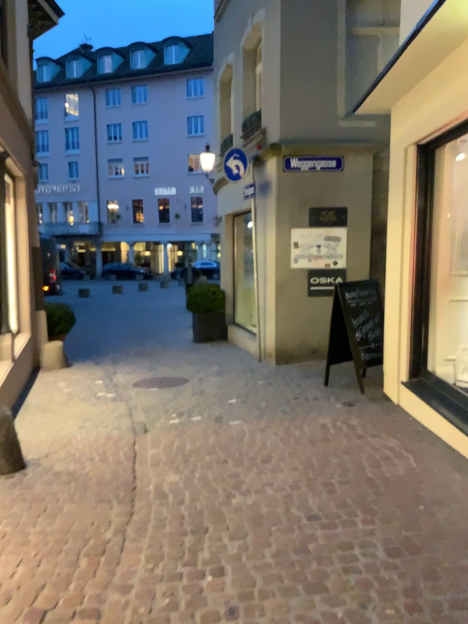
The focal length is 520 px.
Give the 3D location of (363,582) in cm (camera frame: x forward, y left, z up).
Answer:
(228, -57, -121)

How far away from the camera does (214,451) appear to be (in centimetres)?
412

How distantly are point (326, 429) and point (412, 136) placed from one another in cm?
265

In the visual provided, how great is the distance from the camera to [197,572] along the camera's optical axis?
241 centimetres

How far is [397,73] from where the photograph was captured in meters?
4.29

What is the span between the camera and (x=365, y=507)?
9.88 ft

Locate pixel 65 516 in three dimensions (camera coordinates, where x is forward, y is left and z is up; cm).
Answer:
(299, 96, -121)

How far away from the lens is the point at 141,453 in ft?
13.4

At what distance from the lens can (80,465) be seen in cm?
382

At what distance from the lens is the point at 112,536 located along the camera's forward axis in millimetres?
2781

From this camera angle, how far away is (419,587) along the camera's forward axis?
2.23 m

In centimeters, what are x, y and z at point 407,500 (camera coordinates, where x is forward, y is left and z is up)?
(309, -103, -115)

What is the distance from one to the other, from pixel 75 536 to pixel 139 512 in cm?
41

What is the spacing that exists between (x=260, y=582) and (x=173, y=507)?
0.95 m

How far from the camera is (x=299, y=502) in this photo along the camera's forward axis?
3.12m
